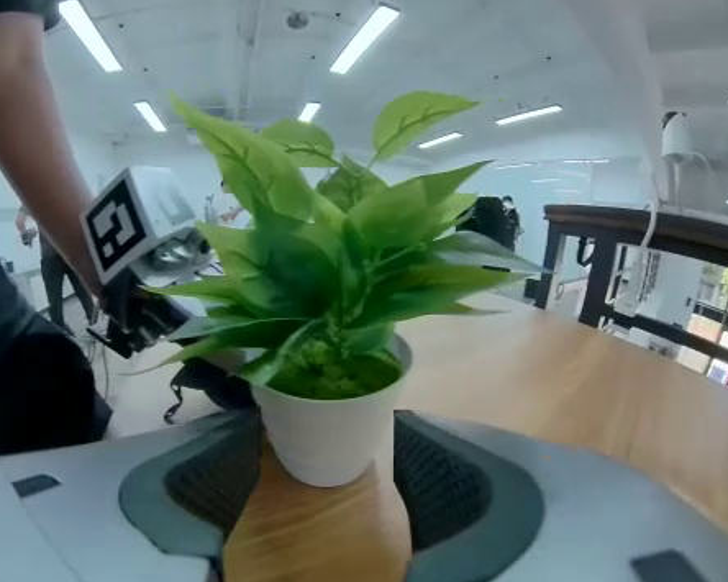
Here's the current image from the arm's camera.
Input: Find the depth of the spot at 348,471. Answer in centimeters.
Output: 15.1cm
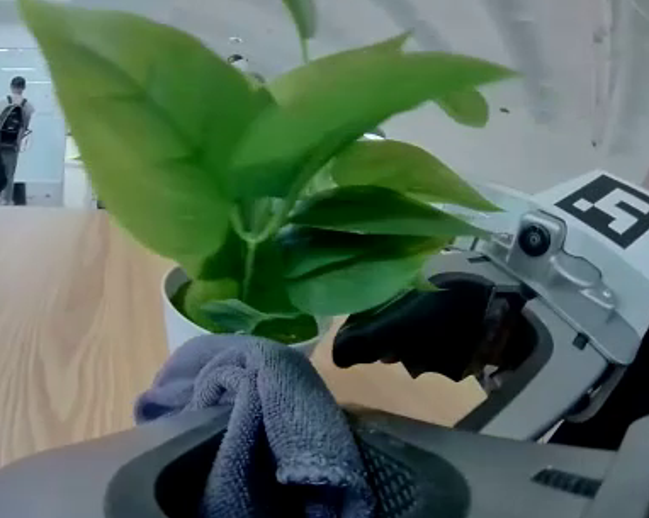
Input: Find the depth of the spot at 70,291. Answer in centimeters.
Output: 19.8cm
